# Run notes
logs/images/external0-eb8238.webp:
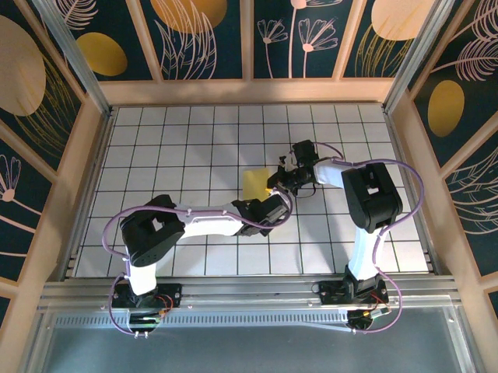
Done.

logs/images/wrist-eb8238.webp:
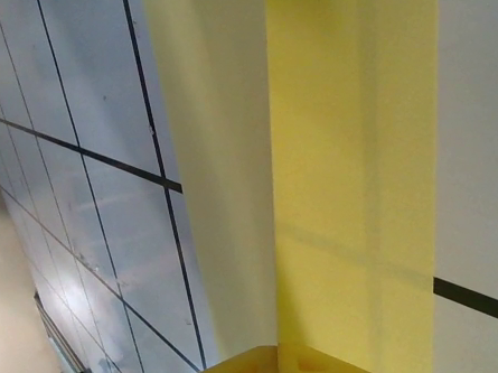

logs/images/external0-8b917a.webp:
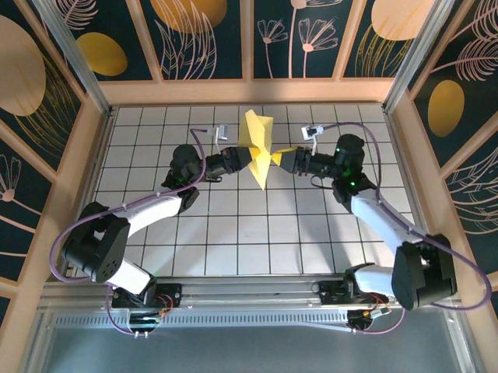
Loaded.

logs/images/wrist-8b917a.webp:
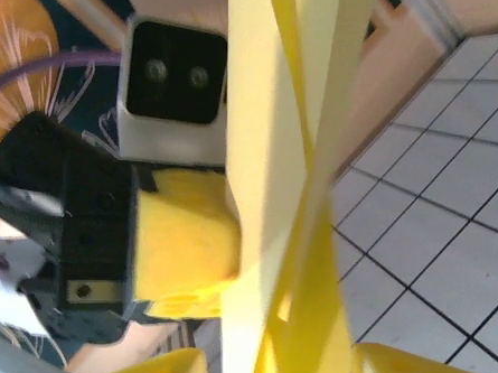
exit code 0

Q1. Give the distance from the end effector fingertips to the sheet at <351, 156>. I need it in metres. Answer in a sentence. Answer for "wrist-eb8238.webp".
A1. The distance separating the sheet at <351, 156> from the fingertips is 0.047 meters.

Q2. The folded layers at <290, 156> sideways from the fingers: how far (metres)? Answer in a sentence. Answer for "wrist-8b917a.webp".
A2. Relative to the jaws, the side-to-side position of the folded layers at <290, 156> is 0.003 meters right.

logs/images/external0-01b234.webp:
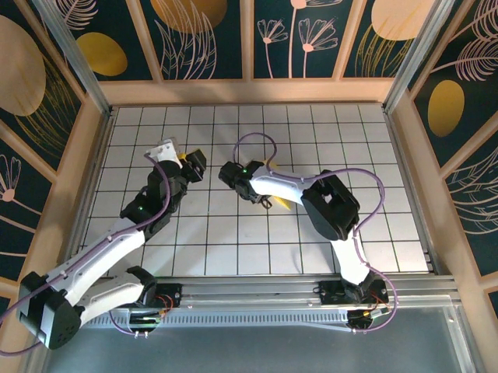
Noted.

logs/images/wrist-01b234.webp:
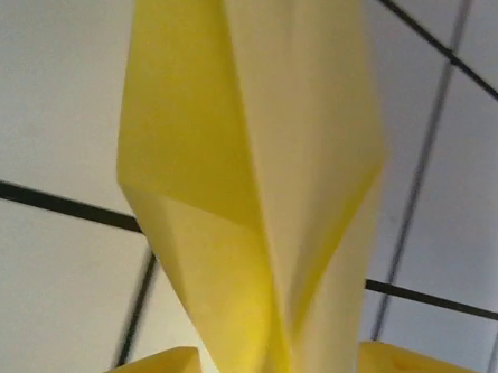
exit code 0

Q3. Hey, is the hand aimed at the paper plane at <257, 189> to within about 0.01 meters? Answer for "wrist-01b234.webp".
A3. no

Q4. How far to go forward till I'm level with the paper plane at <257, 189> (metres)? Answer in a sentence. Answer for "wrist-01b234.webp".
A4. Along the tool axis, the paper plane at <257, 189> sits beyond the tool tip by 0.048 meters.

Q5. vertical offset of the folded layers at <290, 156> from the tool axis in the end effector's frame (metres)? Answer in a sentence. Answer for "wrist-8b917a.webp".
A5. The up/down move of the end effector in its own frame that lines it up with the folded layers at <290, 156> is 0.039 meters up.

